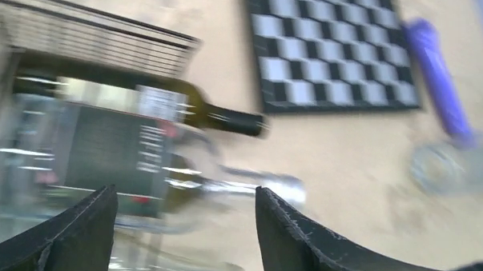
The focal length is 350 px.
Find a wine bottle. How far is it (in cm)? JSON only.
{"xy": [74, 148], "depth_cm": 23.0}
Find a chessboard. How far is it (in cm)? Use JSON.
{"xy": [329, 41], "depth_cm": 55.9}
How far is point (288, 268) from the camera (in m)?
0.09
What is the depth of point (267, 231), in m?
0.12
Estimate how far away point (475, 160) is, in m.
0.52
